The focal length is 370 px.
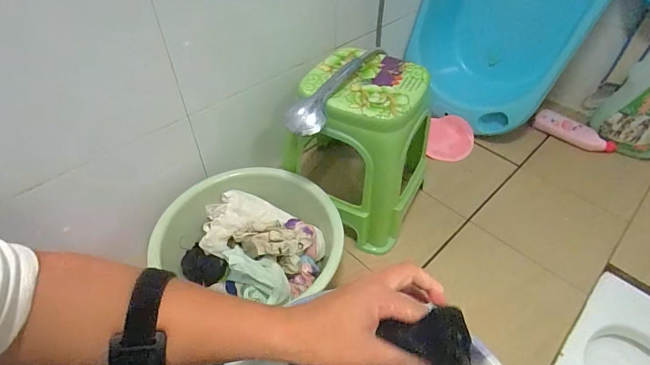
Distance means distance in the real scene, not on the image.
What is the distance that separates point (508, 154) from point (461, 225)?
32.6 cm

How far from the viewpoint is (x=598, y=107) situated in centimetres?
113.8

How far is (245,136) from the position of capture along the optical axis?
875 mm

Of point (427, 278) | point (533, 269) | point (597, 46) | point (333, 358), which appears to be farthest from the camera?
point (597, 46)

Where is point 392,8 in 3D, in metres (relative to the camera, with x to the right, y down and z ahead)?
(0.199, -0.517, 1.101)

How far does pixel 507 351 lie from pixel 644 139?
0.759m

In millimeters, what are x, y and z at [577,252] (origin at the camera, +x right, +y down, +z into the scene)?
(594, 164, 874)

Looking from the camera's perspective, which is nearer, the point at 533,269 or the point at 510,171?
the point at 533,269

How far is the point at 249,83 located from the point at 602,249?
2.962 ft

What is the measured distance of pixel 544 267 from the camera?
0.848 m

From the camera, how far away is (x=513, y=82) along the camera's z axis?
1.121m

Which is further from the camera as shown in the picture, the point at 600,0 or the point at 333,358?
the point at 600,0

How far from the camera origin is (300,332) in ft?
0.861

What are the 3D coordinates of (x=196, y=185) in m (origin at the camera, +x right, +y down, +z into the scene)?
(-0.291, 0.007, 0.844)

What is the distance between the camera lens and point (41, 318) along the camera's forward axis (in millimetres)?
266

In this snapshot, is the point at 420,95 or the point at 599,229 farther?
the point at 599,229

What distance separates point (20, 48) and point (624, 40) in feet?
4.489

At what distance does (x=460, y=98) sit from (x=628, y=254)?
1.921ft

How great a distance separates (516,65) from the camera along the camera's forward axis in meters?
1.129

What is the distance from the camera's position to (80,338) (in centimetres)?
27.6

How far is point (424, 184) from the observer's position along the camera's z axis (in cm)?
99.7

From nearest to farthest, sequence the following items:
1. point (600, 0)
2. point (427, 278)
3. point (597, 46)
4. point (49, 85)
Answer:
point (427, 278)
point (49, 85)
point (600, 0)
point (597, 46)

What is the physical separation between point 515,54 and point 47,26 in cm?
115.4
